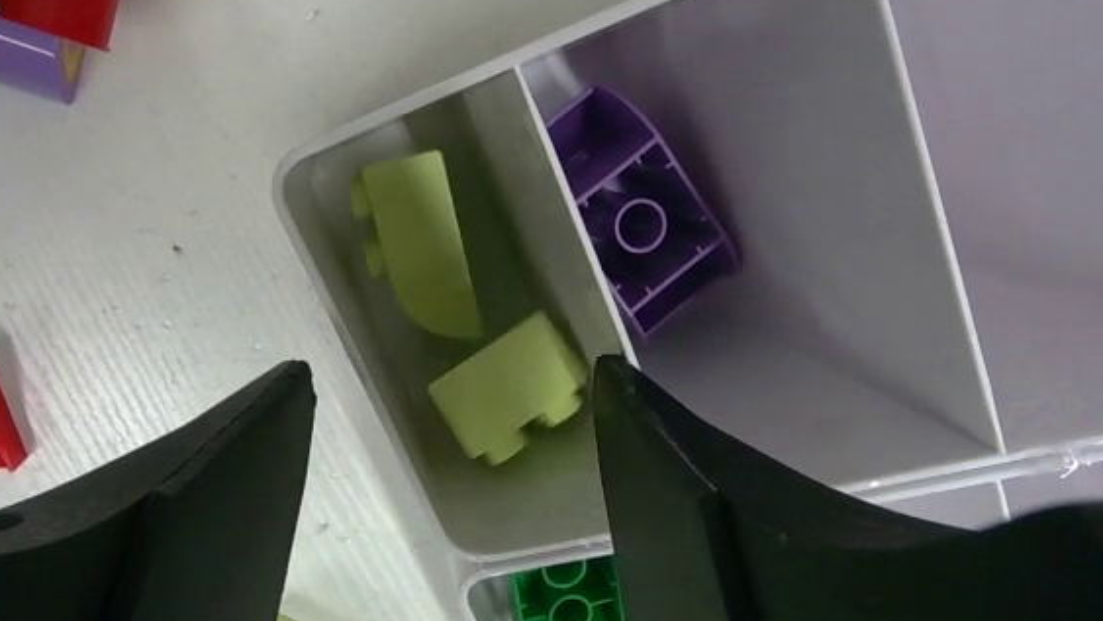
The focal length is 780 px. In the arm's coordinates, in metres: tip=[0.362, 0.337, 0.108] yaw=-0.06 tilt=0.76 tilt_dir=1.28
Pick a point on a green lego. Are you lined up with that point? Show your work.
Green lego: pixel (563, 614)
Going straight down, the gripper lands at: (423, 331)
Error right in the image ≈ 0.042 m
Error up in the image ≈ -0.092 m
Image right, in the arm's axes = (cos(yaw), sin(yaw)) = (cos(-0.06), sin(-0.06)) = (0.998, -0.060)
Image up, in the arm's axes = (-sin(yaw), cos(yaw)) = (0.060, 0.998)
Move = error right × image right + error up × image up = 0.042 × (0.998, -0.060) + (-0.092) × (0.060, 0.998) = (0.036, -0.094) m
Goal = tip + move = (0.362, 0.337) + (0.036, -0.094) = (0.398, 0.243) m
Length of the move = √(0.036² + (-0.094)²) = 0.101 m
Lined up (within 0.02 m)? 0.101 ≥ 0.02, so no
